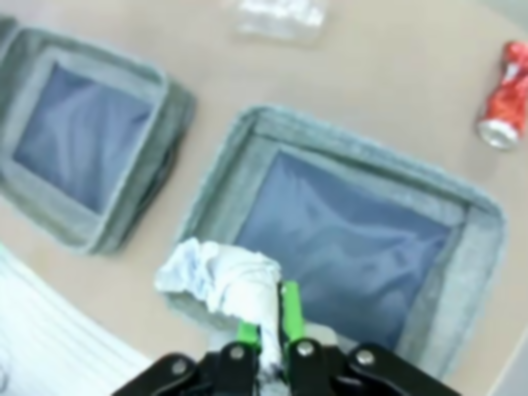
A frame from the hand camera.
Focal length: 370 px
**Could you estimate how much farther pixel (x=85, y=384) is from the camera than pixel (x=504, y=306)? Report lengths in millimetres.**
220

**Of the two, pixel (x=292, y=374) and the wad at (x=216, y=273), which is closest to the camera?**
pixel (x=292, y=374)

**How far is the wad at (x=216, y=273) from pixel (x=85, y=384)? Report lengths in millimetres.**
621

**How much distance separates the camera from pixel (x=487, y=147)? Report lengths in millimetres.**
384

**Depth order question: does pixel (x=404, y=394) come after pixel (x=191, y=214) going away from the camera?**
No.

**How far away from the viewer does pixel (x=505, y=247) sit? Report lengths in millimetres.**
369

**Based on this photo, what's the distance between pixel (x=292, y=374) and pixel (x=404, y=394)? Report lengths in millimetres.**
30

